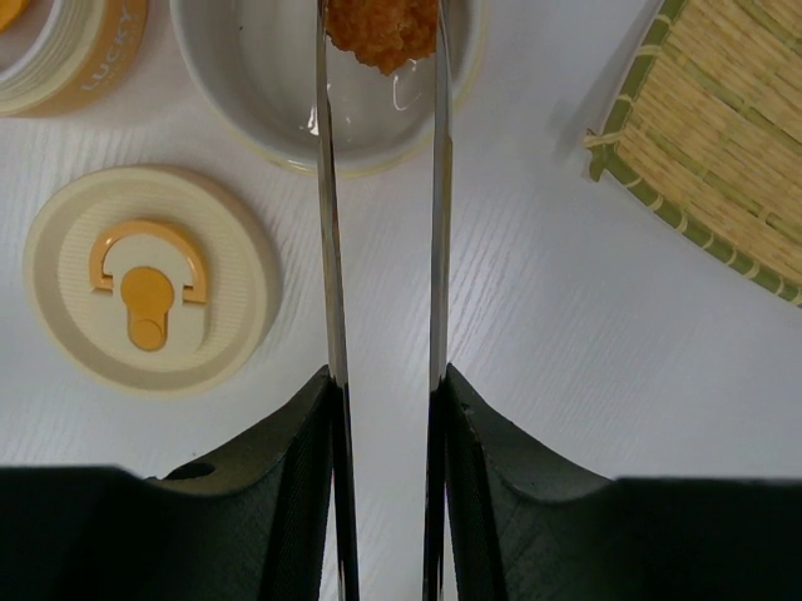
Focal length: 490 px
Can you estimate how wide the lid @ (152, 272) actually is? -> Just about 11.5 centimeters.
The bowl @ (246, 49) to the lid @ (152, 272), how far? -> Roughly 11.0 centimeters.
